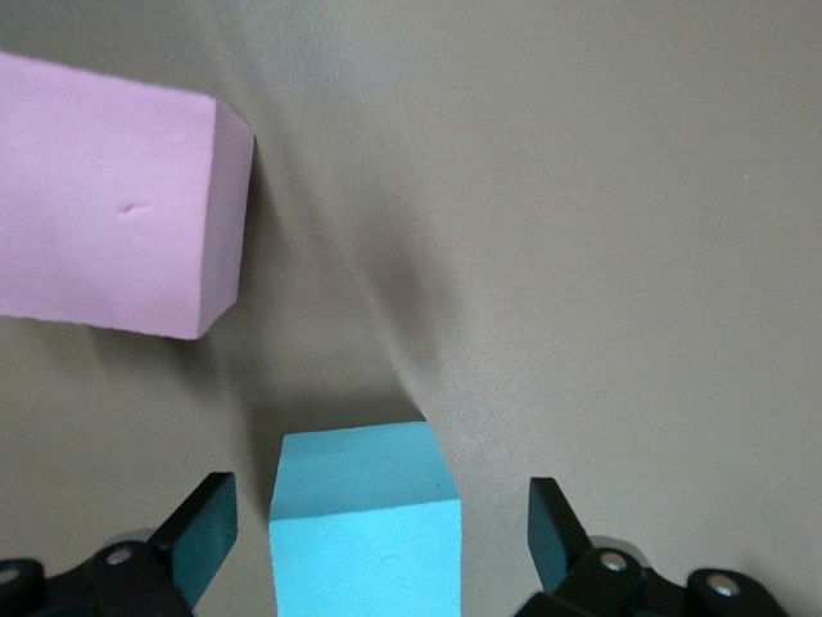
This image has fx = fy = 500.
Input: Alignment to the block at pixel 123,174, two components please: lateral and vertical. I need it in centimetres. Reply in plain English.
Output: 6.1 centimetres to the left and 10.0 centimetres up should do it.
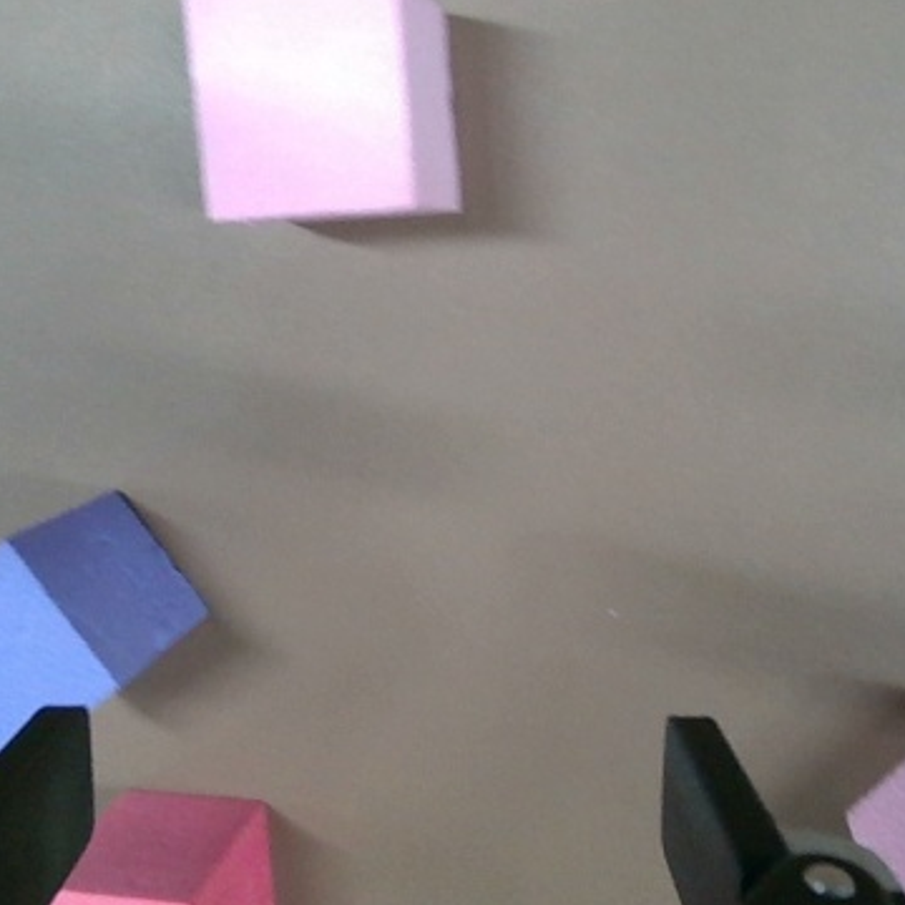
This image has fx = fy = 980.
Input: Alignment to the pink block at pixel 167,903, two components please: lateral and vertical. I need it in centimetres. Reply in plain English.
Output: 7.9 centimetres to the left and 11.6 centimetres down should do it.
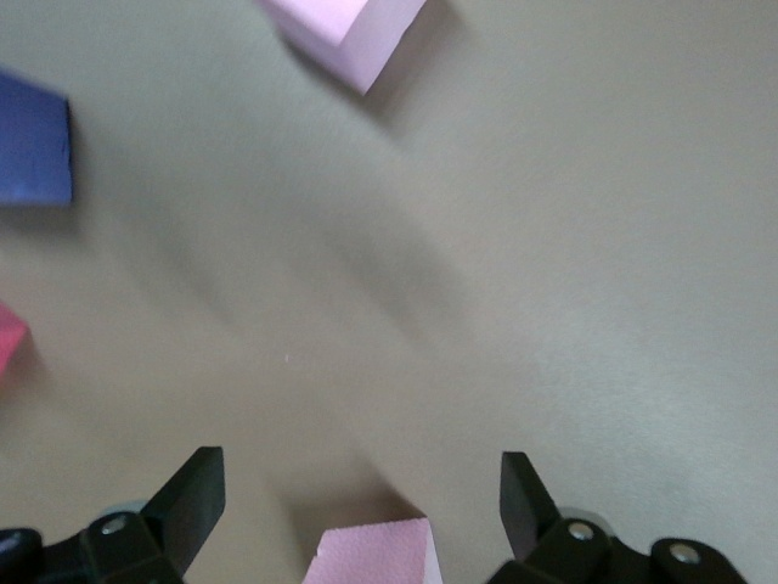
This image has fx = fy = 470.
Input: Alignment to the pink block at pixel 393,552, two components please: lateral and vertical. I need it in centimetres. Reply in plain English.
Output: 1.0 centimetres to the right and 7.1 centimetres down should do it.
